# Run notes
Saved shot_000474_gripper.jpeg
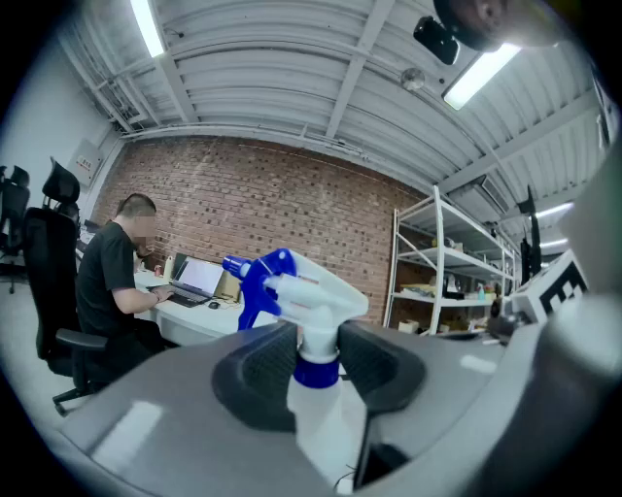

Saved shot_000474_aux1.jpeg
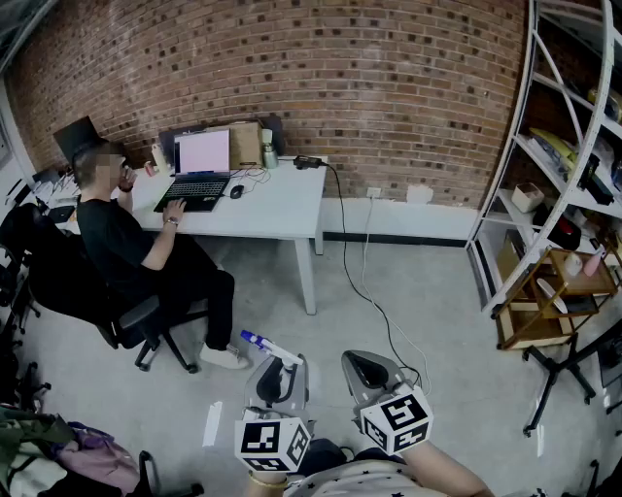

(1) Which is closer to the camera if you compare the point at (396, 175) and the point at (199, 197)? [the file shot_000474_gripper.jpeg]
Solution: the point at (199, 197)
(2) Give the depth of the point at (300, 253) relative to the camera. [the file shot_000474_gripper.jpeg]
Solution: 1.37 m
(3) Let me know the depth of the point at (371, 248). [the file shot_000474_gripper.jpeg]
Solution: 1.51 m
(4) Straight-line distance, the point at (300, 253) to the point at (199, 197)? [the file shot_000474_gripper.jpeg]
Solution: 1.20 m
